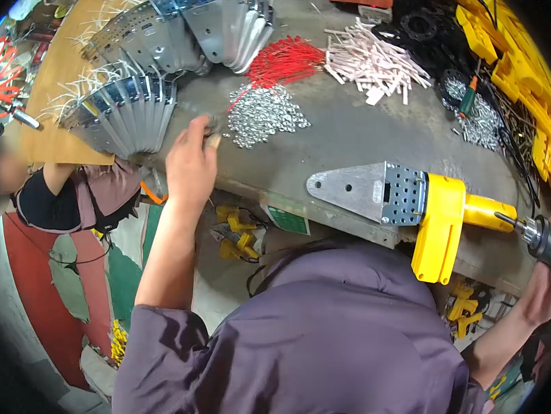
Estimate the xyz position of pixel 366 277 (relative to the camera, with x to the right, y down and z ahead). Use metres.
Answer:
(0.128, 0.096, 0.264)

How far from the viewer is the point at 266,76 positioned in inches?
10.38

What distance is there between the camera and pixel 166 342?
173 mm

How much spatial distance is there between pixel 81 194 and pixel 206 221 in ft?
2.637

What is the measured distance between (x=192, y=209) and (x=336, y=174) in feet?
0.618

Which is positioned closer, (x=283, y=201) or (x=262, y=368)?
(x=262, y=368)

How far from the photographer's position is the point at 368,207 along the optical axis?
221 millimetres

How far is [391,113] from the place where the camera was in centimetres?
22.0

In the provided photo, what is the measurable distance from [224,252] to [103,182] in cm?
77.6

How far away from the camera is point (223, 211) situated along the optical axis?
1192mm

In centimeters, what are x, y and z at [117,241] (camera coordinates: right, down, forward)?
(-154.9, 32.3, 164.2)

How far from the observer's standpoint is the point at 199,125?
23.2 centimetres

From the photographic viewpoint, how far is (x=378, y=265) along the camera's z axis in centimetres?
27.3

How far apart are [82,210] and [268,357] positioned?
90.8 cm

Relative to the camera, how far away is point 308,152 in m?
0.262

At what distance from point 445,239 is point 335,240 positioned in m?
0.219

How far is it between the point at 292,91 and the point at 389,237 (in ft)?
0.747

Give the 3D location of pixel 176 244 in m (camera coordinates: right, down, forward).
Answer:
(-0.135, 0.051, 0.265)

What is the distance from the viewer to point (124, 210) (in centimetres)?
82.1
